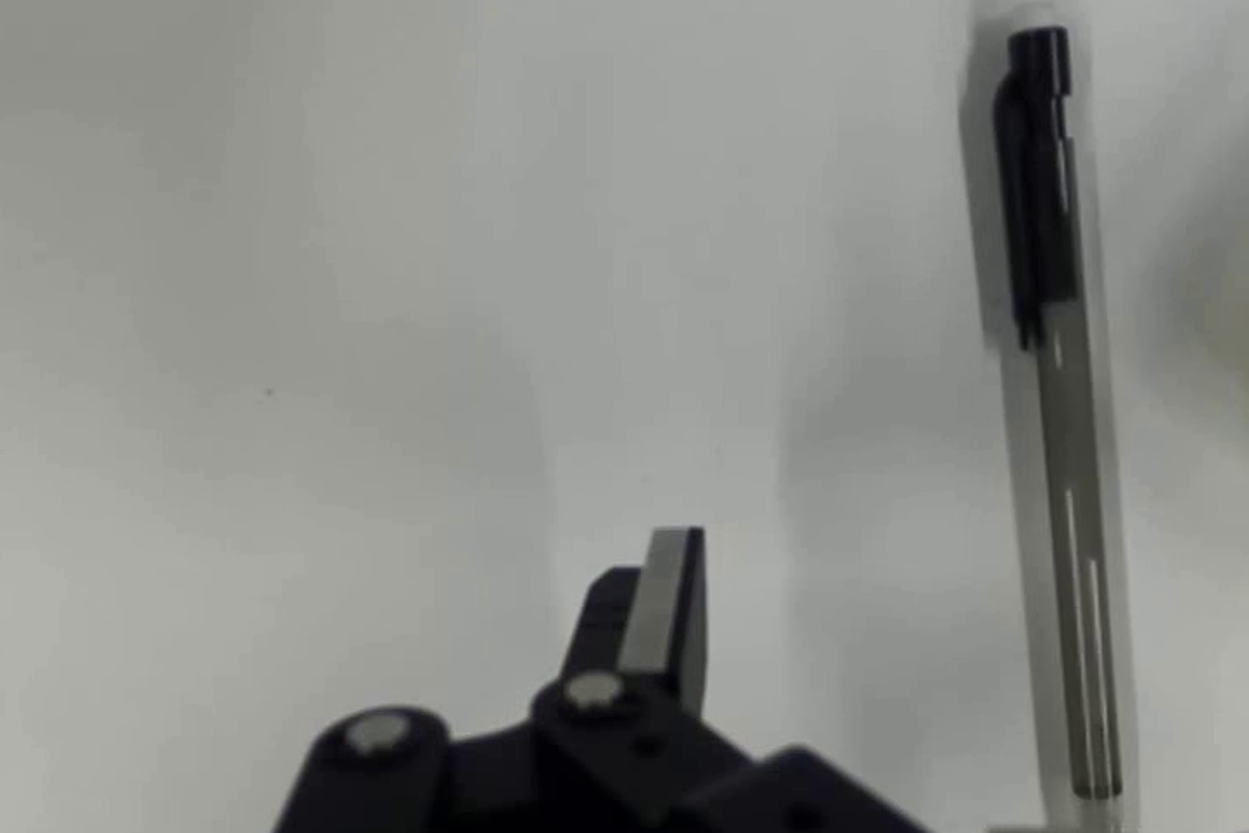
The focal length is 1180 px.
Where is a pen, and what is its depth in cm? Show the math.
Position in the image: (1040, 83)
Edges: (1027, 29), (1086, 801)
Span in the image = √((1086 − 1027)² + (801 − 29)²) = 774 px
Actual span ≈ 12.4 cm
Depth = focal length × actual span ÷ span in the image = 1180 × 12.4 ÷ 774 = 18.9 cm
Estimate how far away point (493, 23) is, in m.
0.167
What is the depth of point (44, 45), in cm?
16.0
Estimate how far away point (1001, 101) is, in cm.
17.6
